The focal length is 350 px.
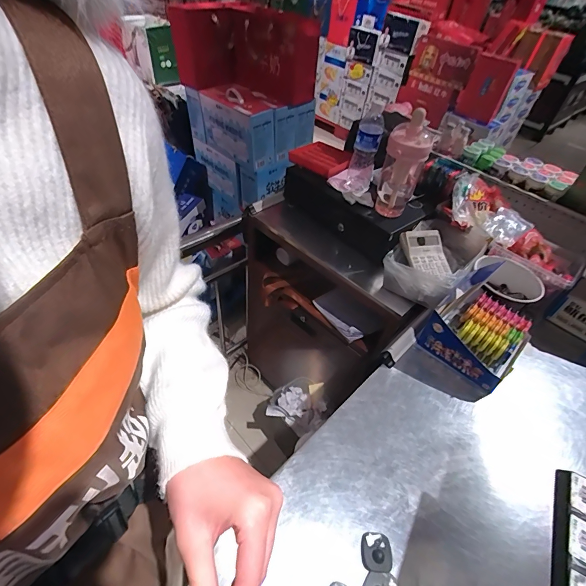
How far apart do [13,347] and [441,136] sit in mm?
1382

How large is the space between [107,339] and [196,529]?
0.144 metres

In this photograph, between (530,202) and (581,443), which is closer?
(581,443)

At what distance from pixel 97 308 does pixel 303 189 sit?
0.917m

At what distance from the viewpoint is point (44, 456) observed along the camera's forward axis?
17.8 cm

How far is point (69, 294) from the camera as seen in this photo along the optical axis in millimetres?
189

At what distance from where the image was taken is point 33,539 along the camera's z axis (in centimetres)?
19.3

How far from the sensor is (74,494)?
0.665 feet

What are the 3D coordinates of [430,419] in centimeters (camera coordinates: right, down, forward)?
(25.9, 23.9, 66.1)

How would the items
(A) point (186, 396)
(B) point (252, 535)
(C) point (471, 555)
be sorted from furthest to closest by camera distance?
(C) point (471, 555), (A) point (186, 396), (B) point (252, 535)

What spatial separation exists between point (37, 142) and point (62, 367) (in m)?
0.117

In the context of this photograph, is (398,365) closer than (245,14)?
Yes

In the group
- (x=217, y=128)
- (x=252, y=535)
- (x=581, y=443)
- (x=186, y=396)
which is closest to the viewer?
(x=252, y=535)

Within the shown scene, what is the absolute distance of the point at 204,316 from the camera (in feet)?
1.336

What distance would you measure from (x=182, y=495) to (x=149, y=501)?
0.485 feet

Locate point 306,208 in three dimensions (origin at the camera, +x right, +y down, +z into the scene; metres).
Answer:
(0.042, -0.262, 1.093)

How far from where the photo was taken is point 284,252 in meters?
1.192

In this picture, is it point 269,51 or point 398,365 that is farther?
point 269,51

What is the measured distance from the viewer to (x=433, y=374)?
29.84 inches

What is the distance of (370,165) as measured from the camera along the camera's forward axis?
1010 millimetres

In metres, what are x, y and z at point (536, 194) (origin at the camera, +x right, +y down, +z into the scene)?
(0.746, -0.302, 1.078)

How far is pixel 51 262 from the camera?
7.56 inches

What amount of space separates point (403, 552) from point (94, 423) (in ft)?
1.663
